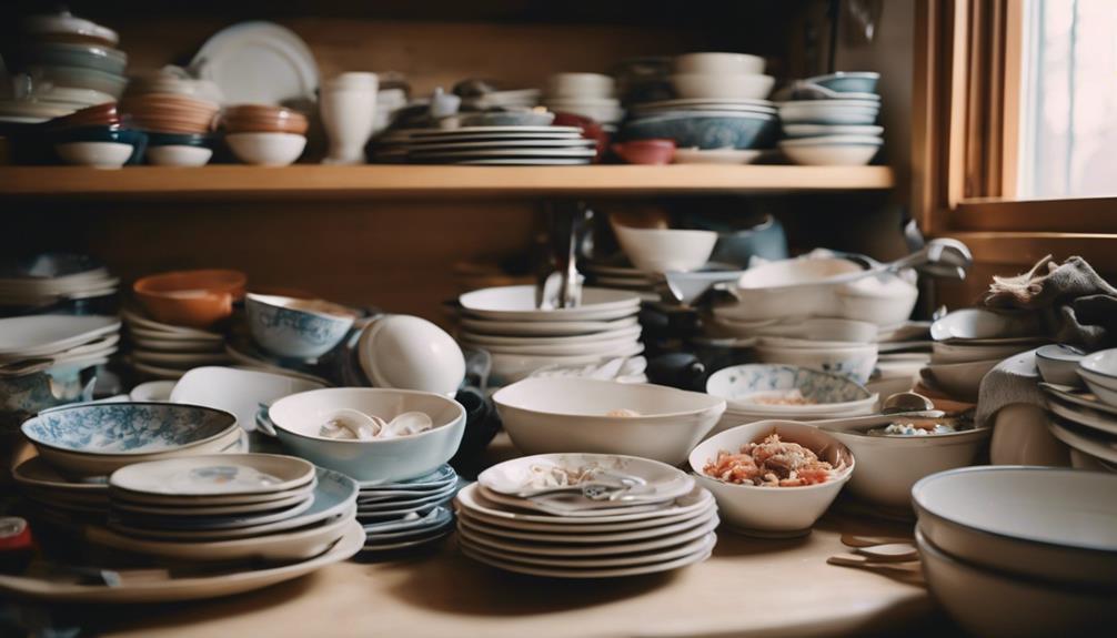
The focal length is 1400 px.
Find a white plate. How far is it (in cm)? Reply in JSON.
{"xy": [600, 561], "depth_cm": 114.9}
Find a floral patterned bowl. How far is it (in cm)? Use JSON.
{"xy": [128, 435], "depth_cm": 133.5}
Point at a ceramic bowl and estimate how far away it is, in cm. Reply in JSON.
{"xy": [591, 419], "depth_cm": 134.0}
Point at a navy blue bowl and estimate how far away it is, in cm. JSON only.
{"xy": [707, 130], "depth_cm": 173.5}
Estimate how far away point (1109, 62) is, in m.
1.532
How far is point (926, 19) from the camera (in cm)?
171.7
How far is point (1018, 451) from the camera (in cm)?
128.4
